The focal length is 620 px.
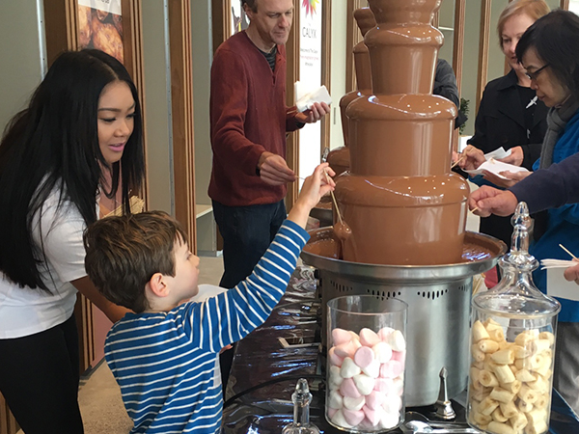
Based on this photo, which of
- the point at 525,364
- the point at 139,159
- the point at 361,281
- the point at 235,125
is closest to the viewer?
the point at 525,364

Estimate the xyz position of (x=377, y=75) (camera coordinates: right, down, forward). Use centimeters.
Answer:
(17, -28, 122)

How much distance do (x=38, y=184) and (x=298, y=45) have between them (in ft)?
13.3

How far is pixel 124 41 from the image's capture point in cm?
309

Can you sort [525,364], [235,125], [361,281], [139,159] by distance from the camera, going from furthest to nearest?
[235,125] > [139,159] > [361,281] > [525,364]

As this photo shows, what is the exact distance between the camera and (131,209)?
1948 mm

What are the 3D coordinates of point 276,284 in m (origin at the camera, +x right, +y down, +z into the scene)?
(-0.02, 0.13, 1.16)

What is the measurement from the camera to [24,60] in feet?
7.90

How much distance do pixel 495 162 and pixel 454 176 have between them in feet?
3.41

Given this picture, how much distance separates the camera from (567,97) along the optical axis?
1845 mm

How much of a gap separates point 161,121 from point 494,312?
130 inches

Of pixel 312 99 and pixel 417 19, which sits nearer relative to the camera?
pixel 417 19

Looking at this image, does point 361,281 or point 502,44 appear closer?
point 361,281

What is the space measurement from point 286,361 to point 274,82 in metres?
1.51

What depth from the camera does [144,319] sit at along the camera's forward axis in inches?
46.3

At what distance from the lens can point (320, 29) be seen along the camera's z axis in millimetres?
5763

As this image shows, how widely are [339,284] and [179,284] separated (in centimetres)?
31

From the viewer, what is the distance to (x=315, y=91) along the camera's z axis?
2.73 meters

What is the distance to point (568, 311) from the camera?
70.5 inches

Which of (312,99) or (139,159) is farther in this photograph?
(312,99)

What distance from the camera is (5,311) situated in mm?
1510

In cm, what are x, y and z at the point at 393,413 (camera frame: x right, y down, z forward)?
(17, 33, 104)

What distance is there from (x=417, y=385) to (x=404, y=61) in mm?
620
